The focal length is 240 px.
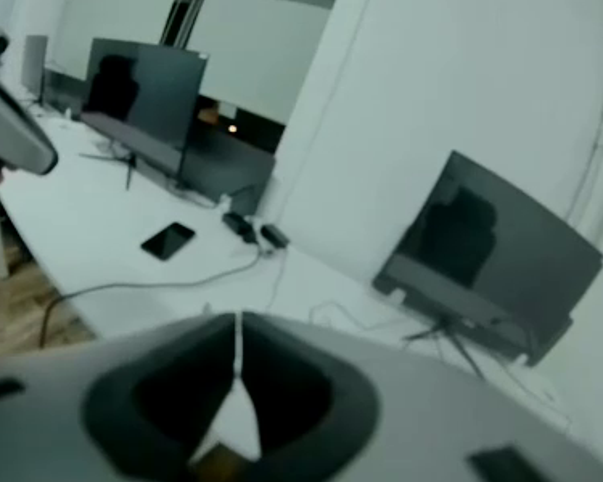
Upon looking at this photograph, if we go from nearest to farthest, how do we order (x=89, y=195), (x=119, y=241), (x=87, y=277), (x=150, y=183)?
1. (x=87, y=277)
2. (x=119, y=241)
3. (x=89, y=195)
4. (x=150, y=183)

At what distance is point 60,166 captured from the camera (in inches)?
20.54

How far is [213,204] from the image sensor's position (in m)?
0.81

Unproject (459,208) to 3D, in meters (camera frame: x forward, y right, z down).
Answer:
(0.555, 0.376, -0.065)

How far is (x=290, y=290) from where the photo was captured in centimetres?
62.7

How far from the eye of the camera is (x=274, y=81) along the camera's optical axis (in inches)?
34.57

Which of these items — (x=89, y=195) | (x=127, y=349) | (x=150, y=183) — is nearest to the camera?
(x=127, y=349)

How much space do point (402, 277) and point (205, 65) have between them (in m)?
0.76

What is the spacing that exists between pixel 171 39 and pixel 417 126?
49.65 inches

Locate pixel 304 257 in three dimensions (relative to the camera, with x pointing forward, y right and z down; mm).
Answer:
(805, 11, 55)

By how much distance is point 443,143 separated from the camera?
0.72m

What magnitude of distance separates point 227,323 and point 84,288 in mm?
404

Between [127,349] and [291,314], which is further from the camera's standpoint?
[291,314]

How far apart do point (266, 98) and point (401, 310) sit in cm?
94.5

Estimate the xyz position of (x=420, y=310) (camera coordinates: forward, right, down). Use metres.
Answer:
(0.793, 0.388, 0.230)

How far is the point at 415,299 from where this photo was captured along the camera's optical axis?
77.7 cm

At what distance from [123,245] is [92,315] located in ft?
0.67

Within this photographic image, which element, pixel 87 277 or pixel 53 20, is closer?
pixel 87 277

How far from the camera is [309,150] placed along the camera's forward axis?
2.596 feet

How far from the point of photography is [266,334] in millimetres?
99

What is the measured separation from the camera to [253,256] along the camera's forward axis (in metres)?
0.67

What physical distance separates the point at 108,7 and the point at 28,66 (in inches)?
26.92

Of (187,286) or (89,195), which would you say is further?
(89,195)
